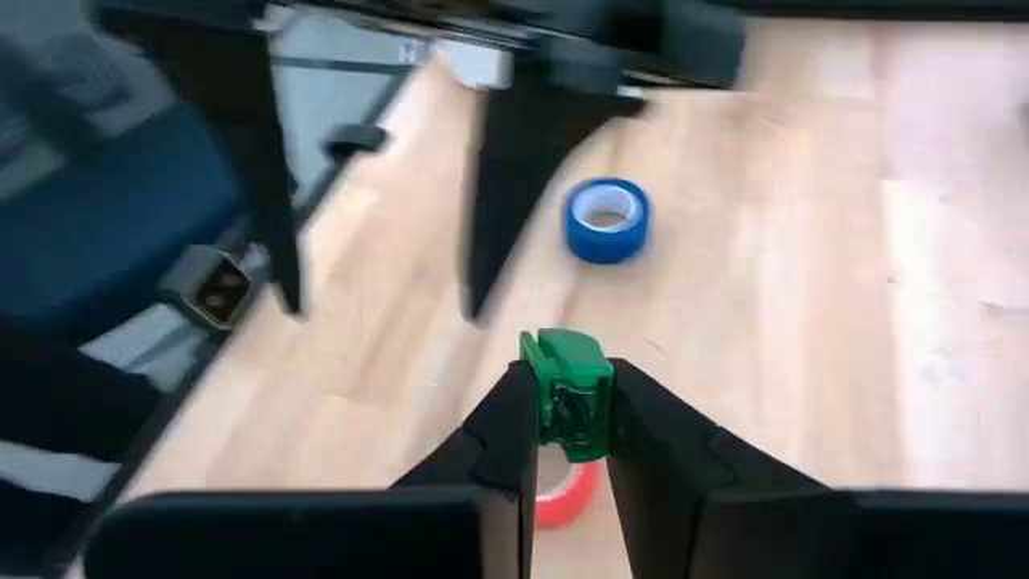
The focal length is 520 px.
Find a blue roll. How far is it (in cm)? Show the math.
Pixel: (605, 203)
Edge pixels: (565, 221), (648, 221)
Span in the image = 648 - 565 = 83 px
True span: about 5.6 cm
Distance = focal length * true span / span in the image = 520 * 5.6 / 83 = 35.1 cm
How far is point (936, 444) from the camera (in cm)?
26.5
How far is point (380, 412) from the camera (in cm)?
32.0
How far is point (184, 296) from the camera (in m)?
0.330
